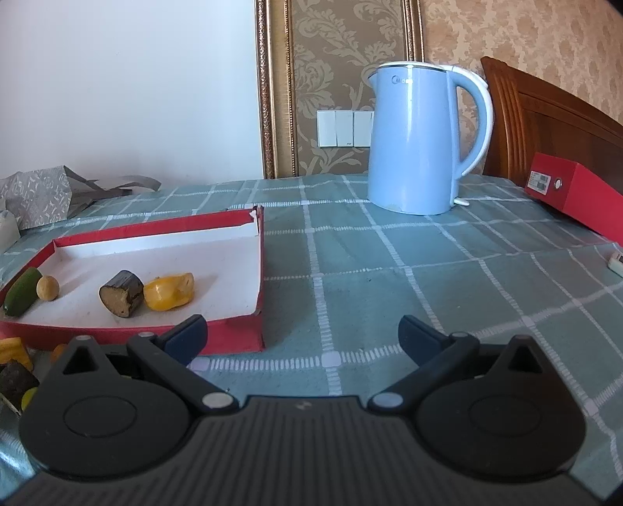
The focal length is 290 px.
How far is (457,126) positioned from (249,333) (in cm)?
41.1

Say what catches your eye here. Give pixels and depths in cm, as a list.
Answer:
- tray (233, 334): 17.9 cm

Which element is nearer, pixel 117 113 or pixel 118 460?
pixel 118 460

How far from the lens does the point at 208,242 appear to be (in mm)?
341

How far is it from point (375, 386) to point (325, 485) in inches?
5.76

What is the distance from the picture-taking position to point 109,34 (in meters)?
0.54

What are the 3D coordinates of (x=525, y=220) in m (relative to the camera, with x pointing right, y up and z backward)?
(0.379, 0.043, -0.387)

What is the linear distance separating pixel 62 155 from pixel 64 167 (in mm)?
419

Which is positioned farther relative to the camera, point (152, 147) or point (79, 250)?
point (152, 147)

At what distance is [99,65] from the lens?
1.902ft

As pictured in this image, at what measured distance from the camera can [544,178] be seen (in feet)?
1.38

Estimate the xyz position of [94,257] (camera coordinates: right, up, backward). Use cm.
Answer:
(-28.3, -1.5, -32.3)

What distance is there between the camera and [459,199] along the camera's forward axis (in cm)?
42.0

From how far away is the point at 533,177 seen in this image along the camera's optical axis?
18.30 inches

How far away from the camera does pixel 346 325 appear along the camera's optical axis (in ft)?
0.71

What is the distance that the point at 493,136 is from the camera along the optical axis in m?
0.66

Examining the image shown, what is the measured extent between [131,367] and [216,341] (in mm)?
110

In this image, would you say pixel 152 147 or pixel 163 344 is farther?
pixel 152 147
